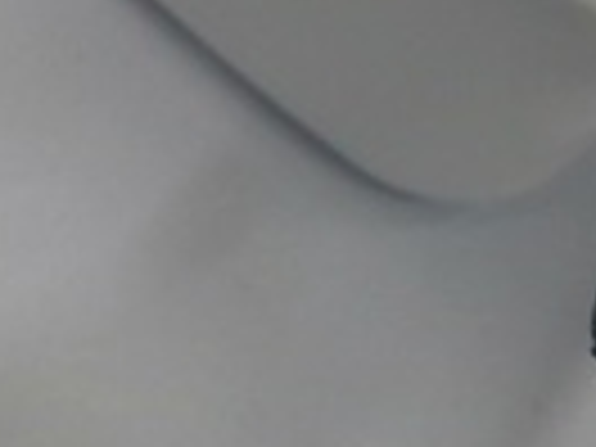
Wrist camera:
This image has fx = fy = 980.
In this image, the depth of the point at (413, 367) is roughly 155mm.
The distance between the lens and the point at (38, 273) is 139mm.
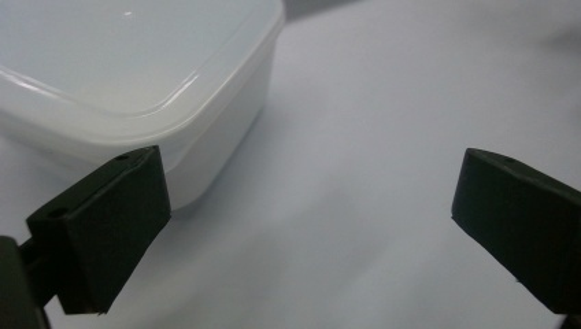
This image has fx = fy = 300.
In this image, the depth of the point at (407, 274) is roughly 144mm.
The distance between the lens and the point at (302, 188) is 163mm.
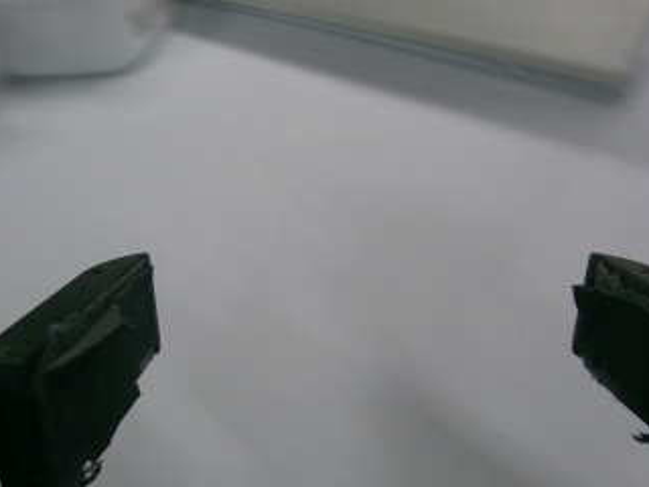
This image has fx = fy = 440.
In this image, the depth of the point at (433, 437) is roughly 136mm.
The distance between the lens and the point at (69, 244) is 208mm.
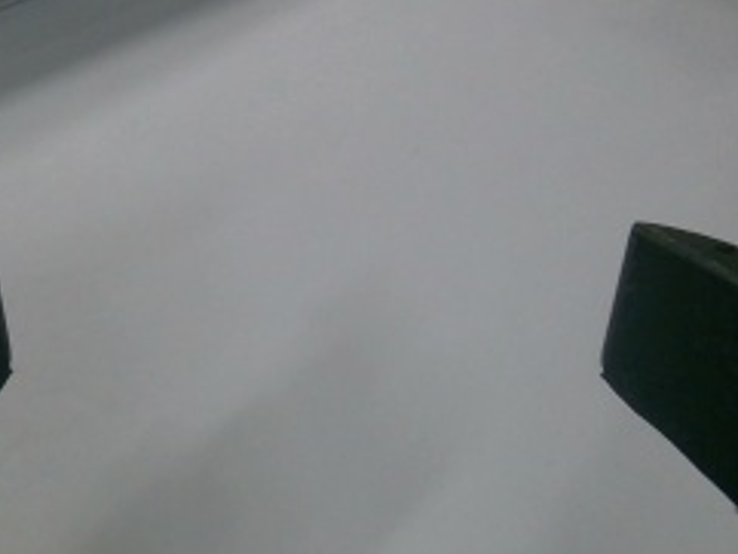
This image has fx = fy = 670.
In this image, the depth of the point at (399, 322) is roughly 185mm.
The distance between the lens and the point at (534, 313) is 198mm.
